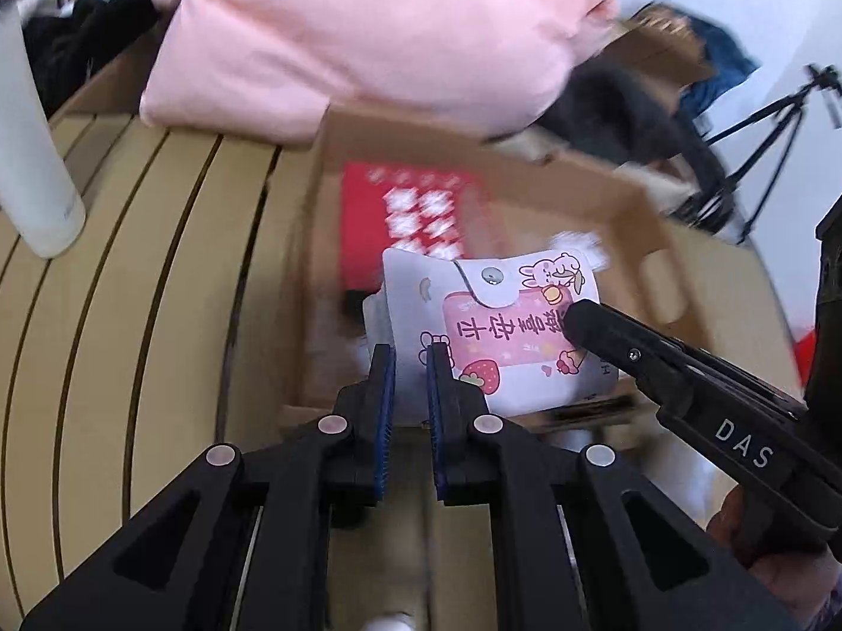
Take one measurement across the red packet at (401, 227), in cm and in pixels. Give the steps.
Physical size ≈ 9.9 cm
Endpoints: (340, 226), (488, 230)
Size in pixels = sqrt((488 - 340)^2 + (230 - 226)^2) = 148 px
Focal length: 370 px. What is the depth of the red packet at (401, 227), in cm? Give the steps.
Distance = focal length * physical size / size in pixels = 370 * 9.9 / 148 = 24.8 cm
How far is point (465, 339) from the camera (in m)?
0.131
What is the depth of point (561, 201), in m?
0.322
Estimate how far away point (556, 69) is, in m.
0.287
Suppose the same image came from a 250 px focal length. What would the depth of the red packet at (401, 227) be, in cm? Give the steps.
Distance = focal length * physical size / size in pixels = 250 * 9.9 / 148 = 16.7 cm
